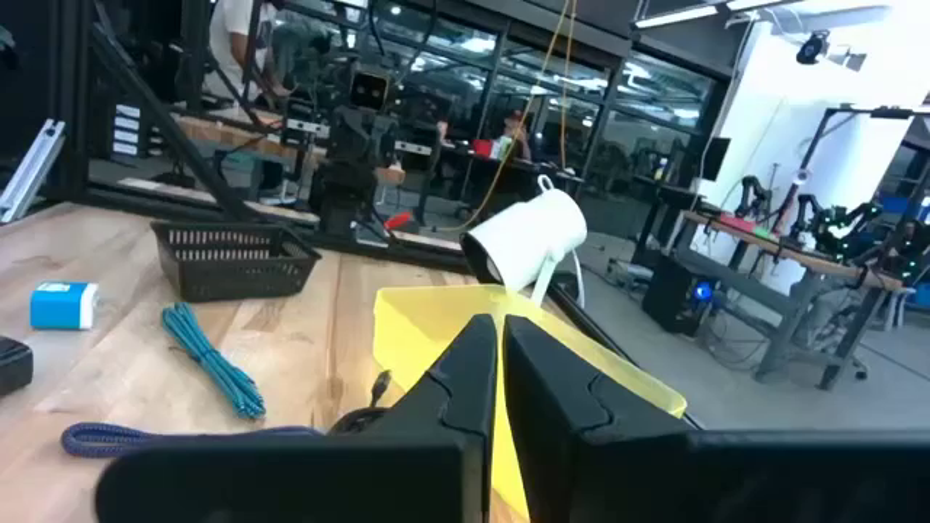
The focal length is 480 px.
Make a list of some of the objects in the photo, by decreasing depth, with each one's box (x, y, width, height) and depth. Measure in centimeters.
- black plastic object: [796, 31, 34, 34], 438.4 cm
- black monitor: [702, 137, 29, 45], 355.8 cm
- black computer tower: [642, 256, 76, 80], 335.8 cm
- black plastic basket: [151, 222, 169, 80], 46.4 cm
- yellow plastic bin: [373, 285, 313, 232], 42.3 cm
- teal cable bundle: [163, 304, 103, 114], 41.8 cm
- blue and white box: [31, 282, 68, 48], 37.7 cm
- dark blue braided cord: [61, 423, 260, 36], 28.8 cm

